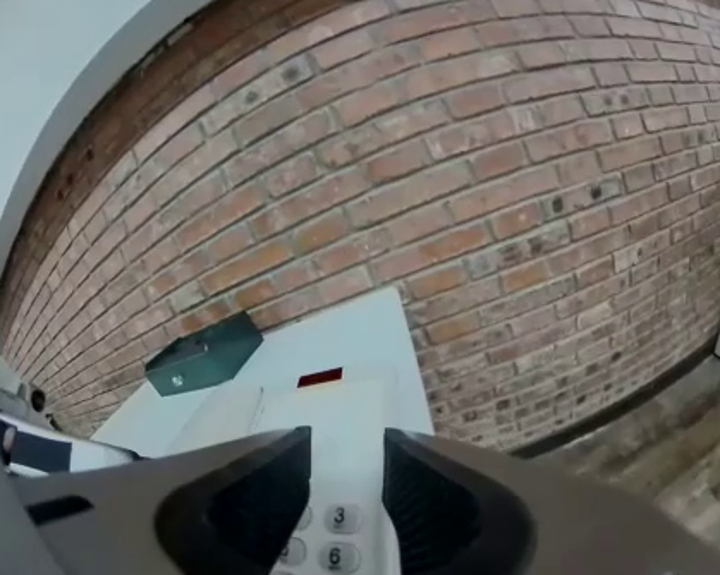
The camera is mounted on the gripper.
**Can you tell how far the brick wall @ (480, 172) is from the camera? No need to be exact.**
44 centimeters

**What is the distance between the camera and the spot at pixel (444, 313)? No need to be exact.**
54 centimeters

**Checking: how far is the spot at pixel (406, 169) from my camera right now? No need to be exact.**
45 centimeters

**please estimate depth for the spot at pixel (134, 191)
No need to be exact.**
47 centimeters

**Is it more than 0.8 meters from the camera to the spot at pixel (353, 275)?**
No

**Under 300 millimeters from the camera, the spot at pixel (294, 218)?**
No

